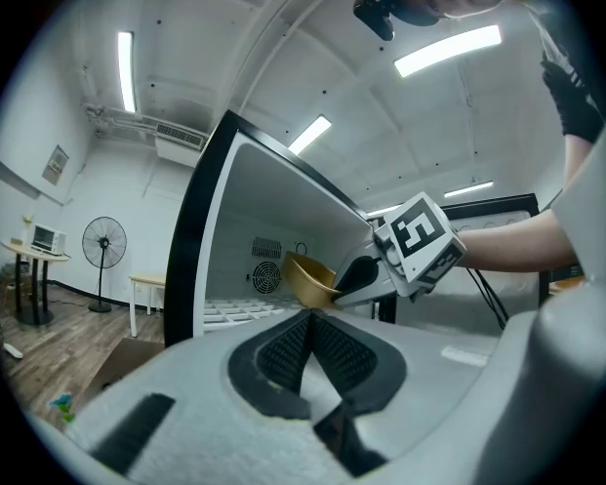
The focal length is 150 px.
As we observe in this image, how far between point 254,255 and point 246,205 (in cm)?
12.9

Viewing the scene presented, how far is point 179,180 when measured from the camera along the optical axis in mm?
2307

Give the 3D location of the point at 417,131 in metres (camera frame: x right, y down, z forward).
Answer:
(2.219, -2.158, 1.994)

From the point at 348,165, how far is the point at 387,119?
1463 mm

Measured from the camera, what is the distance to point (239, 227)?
328 millimetres

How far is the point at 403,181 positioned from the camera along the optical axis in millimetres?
3522

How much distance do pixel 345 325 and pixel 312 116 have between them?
306.4cm

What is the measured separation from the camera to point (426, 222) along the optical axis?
123 millimetres

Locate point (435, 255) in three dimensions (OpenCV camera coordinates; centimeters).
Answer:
(12.3, 1.2, 10.9)

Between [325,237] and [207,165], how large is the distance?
1.331ft

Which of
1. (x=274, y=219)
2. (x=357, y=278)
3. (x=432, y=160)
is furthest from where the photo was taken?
(x=432, y=160)

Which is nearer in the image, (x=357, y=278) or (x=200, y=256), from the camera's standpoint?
(x=200, y=256)

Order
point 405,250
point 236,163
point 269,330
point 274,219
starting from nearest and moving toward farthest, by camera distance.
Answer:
point 269,330 < point 405,250 < point 236,163 < point 274,219

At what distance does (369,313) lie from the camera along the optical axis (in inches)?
13.22

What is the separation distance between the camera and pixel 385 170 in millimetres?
3284

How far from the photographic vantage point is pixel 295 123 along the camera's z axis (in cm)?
228.0

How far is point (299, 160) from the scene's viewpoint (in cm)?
19.1

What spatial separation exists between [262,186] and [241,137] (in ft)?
0.307

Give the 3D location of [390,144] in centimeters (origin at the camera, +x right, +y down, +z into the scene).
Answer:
(186.4, -207.0, 249.7)

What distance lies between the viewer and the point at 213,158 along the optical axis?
10.4 cm

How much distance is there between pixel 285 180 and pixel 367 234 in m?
0.282

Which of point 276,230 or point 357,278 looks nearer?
point 357,278

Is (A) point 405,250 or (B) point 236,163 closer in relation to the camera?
(A) point 405,250
